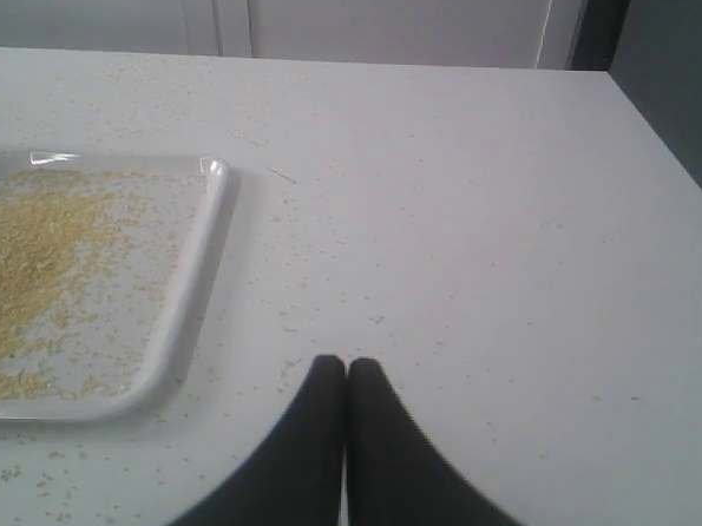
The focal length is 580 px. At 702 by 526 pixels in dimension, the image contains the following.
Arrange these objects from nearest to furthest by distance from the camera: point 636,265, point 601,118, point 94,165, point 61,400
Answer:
point 61,400, point 636,265, point 94,165, point 601,118

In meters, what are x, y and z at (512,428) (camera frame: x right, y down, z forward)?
(0.083, 0.085, 0.306)

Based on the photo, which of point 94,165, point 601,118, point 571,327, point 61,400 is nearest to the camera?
point 61,400

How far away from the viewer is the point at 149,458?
0.289m

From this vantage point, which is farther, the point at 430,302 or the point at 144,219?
the point at 144,219

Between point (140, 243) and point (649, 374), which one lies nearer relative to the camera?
point (649, 374)

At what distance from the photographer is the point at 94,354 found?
330mm

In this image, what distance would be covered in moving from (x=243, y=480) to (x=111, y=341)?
0.292 m

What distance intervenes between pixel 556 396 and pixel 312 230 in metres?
0.200

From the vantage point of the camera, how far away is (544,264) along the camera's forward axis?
15.91 inches

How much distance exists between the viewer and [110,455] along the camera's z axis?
11.39 inches

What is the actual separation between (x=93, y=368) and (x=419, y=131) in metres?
0.358

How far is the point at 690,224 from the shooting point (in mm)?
444

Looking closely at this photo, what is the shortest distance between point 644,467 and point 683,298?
0.137 meters

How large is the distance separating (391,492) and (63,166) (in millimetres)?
490

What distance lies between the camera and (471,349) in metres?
0.345

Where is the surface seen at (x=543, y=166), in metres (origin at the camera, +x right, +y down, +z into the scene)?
(0.165, -0.083, 0.504)

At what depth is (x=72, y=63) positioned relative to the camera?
667 millimetres

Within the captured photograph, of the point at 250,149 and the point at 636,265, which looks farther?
the point at 250,149

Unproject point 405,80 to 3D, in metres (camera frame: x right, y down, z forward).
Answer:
(0.060, -0.202, 0.642)

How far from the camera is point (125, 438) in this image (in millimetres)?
297

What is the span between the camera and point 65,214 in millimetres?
429

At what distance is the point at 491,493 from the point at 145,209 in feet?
1.015
